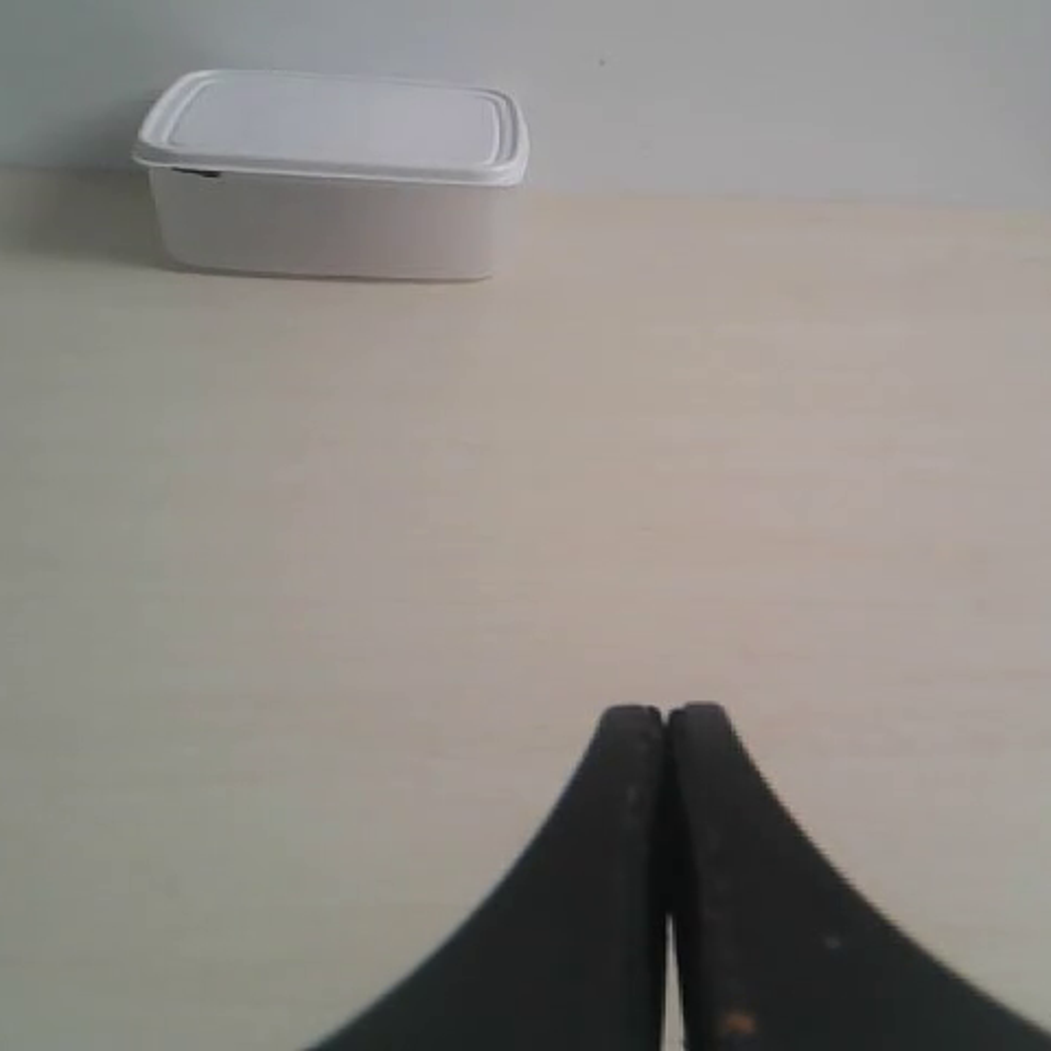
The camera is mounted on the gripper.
> Can you estimate how wide the white container at <287, 174> actually is?
[a] 0.095 metres
[b] 0.172 metres
b
